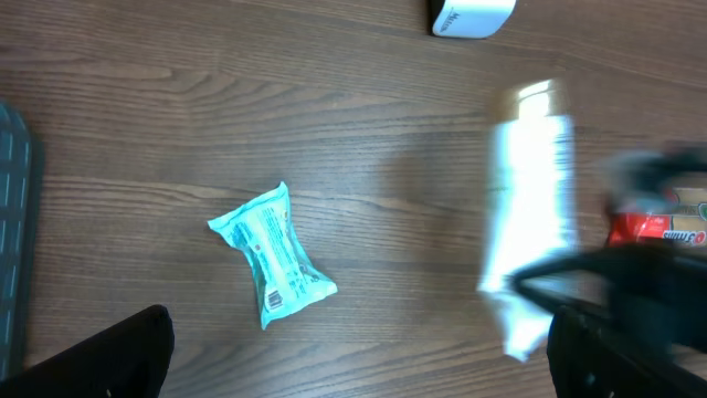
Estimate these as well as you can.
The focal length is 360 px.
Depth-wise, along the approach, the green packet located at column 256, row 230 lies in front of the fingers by 231 mm.
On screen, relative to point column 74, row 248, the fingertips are lower.
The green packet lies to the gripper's left.
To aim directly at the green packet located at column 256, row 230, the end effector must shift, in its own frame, down.
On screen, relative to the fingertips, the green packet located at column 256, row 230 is higher.
